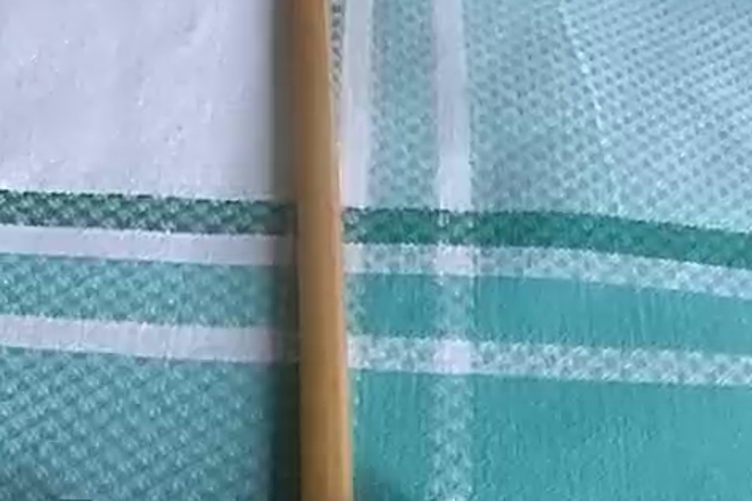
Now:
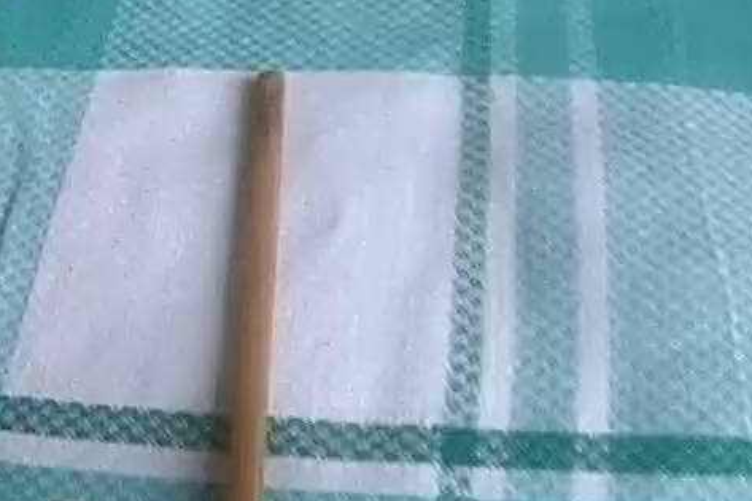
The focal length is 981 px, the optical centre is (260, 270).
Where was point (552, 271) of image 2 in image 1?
[408, 69]
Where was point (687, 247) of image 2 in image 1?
[546, 53]
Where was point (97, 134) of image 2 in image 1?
out of view
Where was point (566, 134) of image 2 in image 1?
out of view
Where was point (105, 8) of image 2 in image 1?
out of view
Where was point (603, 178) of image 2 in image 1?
out of view
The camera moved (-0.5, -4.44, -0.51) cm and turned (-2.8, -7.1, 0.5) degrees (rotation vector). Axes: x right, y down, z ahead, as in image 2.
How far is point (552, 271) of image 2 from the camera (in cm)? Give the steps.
Match in image 1: (408, 69)
Lens distortion: too large to triangulate
Estimated depth ≈ 16.9 cm
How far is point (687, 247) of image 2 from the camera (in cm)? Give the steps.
Match in image 1: (546, 53)
Lens distortion: too large to triangulate
Estimated depth ≈ 16.8 cm
